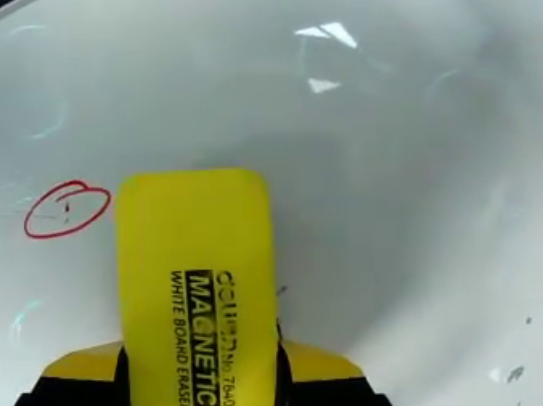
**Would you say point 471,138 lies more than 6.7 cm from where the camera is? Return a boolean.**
True

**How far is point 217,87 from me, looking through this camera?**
14.5 cm

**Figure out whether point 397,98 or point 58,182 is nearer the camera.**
Point 58,182

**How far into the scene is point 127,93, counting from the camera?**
14.0 cm

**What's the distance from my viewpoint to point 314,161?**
14.3 cm

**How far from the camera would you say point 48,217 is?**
12.2 cm

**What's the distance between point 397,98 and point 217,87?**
8.9 cm

